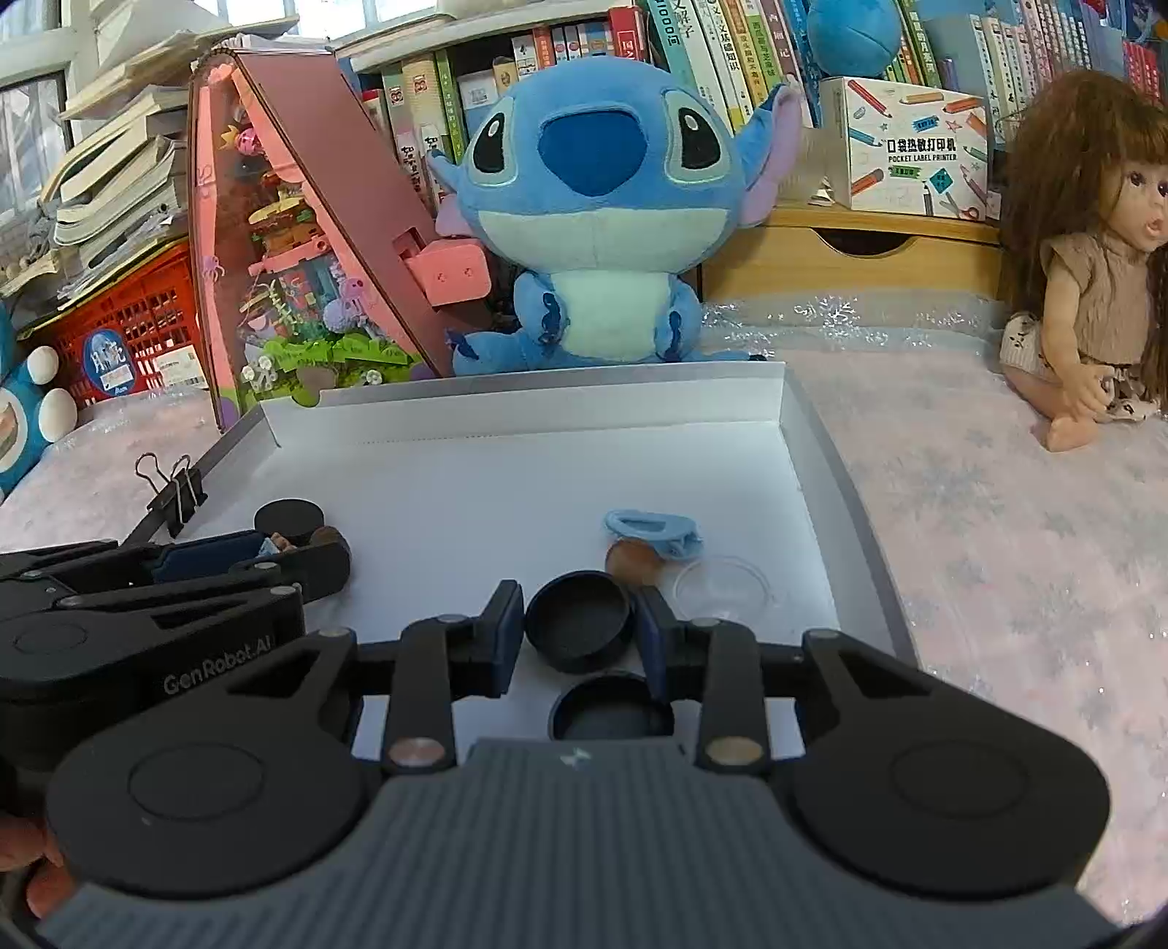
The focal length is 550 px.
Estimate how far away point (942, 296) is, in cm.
30.5
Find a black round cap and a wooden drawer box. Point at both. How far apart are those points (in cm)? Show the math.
Black round cap: pixel (577, 624), depth ≈ 14.9 cm
Wooden drawer box: pixel (804, 248), depth ≈ 31.5 cm
Difference across the image ≈ 23.9 cm
Depth difference = 31.5 − 14.9 = 16.6 cm
Straight-line distance = √(difference across the image² + depth difference²) = √(23.9² + 16.6²) = 29.1 cm
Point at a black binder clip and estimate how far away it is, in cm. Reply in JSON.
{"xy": [180, 496], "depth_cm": 22.0}
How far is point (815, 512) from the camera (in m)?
0.20
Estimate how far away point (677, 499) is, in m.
0.22
